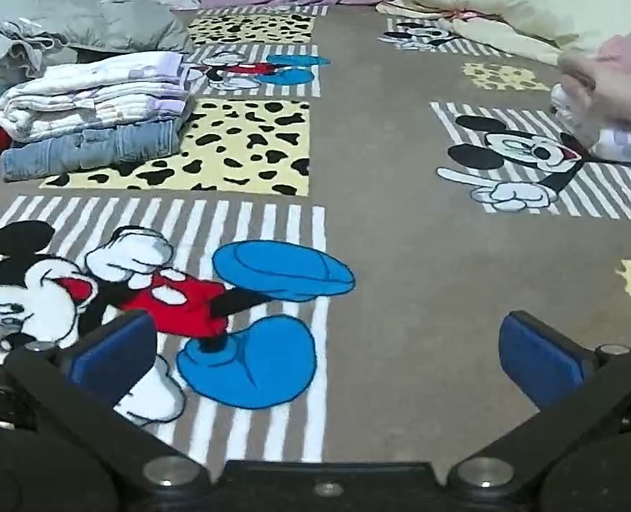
> the depth at the spot at pixel (358,288)? A rough figure will do.
roughly 0.43 m
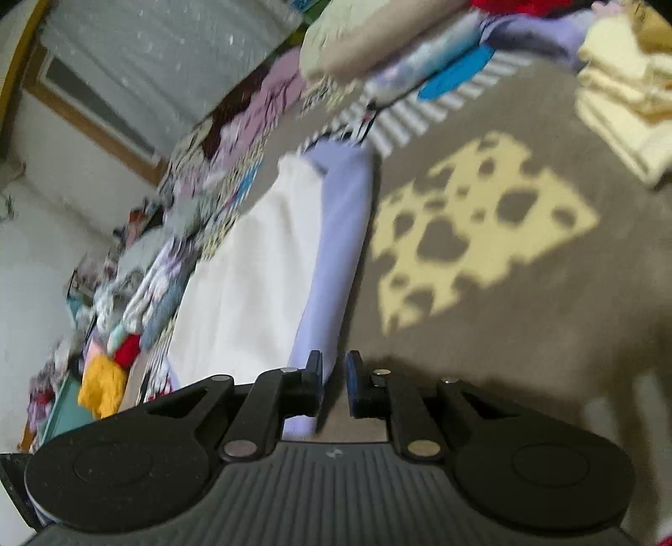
> the depth at the spot at pixel (169,314)? A rough figure will do.
roughly 0.63 m
